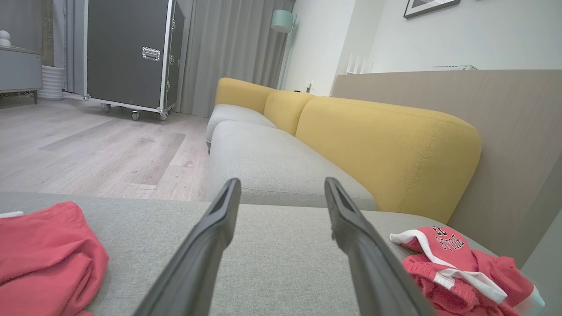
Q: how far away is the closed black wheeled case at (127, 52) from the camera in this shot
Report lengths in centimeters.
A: It's about 195.9cm away.
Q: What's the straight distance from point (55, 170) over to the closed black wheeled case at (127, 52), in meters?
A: Roughly 1.487m in a straight line.
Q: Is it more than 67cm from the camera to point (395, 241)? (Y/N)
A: N
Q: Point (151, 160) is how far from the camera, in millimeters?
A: 1387mm from the camera.
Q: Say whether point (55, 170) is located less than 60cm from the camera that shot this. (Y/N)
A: N
